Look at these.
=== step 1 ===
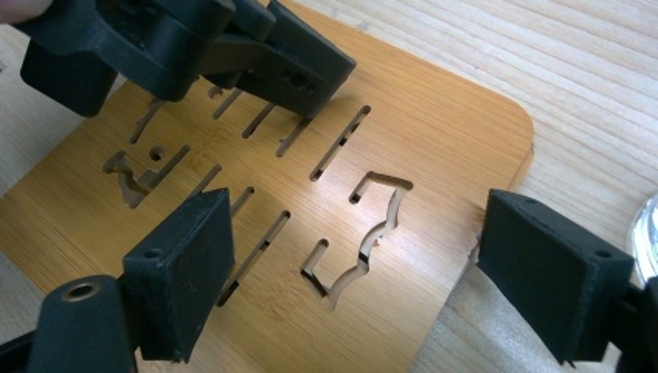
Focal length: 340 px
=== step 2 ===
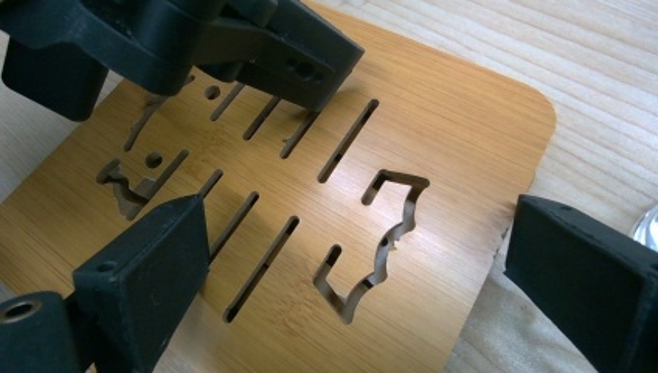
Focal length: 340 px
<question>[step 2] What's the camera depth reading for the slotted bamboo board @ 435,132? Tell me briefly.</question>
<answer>About 0.096 m.</answer>
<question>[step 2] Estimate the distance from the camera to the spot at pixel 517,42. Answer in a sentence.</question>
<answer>It's 0.148 m away.</answer>
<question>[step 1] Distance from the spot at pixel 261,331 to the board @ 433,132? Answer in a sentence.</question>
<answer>The distance is about 0.085 m.</answer>
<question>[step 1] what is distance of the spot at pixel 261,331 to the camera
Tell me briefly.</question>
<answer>Looks like 0.098 m.</answer>
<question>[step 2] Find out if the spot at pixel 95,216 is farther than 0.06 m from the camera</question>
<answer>Yes.</answer>
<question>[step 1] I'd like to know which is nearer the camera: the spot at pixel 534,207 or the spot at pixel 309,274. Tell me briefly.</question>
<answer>Going with the spot at pixel 534,207.</answer>
